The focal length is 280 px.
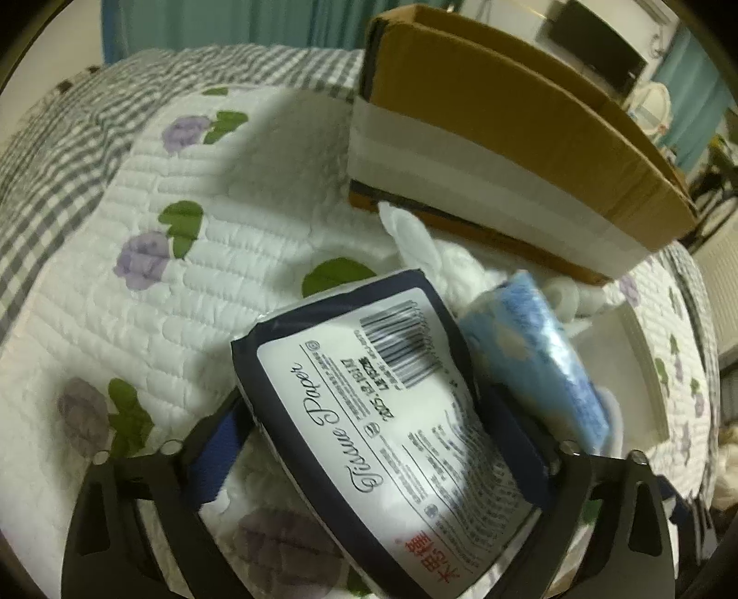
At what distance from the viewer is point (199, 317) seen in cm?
12.3

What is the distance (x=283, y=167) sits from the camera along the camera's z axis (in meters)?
0.16

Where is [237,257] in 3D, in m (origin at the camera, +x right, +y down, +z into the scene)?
(-0.067, -0.027, 0.137)

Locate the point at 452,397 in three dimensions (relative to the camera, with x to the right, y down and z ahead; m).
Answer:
(0.031, 0.031, 0.095)

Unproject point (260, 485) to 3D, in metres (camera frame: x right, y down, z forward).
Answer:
(-0.045, 0.075, 0.098)

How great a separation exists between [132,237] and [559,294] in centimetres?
25.6

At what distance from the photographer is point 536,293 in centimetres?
8.1

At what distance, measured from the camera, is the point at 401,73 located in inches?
3.17

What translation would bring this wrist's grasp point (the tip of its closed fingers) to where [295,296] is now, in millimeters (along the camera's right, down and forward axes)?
(-34, -41, 5)

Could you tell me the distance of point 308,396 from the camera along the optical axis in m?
0.09

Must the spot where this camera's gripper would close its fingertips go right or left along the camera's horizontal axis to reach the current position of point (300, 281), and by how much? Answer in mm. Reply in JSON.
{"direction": "left", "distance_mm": 32}

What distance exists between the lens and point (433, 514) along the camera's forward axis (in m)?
0.08

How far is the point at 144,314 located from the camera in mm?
117

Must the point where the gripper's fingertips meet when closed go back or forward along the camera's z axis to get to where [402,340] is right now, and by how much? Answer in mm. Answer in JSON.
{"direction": "back", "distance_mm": 31}

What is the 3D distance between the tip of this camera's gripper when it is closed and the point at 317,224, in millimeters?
89

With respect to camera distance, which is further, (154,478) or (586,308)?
(586,308)

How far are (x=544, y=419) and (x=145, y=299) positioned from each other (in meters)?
0.19

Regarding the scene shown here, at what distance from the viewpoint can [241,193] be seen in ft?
0.49

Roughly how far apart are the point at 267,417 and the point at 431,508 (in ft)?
0.21

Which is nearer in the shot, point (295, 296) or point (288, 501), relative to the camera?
point (288, 501)

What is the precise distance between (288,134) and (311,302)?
149 mm

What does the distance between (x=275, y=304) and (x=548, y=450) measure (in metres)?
0.13

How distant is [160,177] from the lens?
14.5 cm

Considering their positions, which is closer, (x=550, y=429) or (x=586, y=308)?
(x=550, y=429)

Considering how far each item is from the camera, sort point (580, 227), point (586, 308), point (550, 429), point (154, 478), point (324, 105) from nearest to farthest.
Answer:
point (154, 478) → point (550, 429) → point (580, 227) → point (586, 308) → point (324, 105)

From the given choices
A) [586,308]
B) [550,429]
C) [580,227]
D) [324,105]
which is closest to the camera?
[550,429]
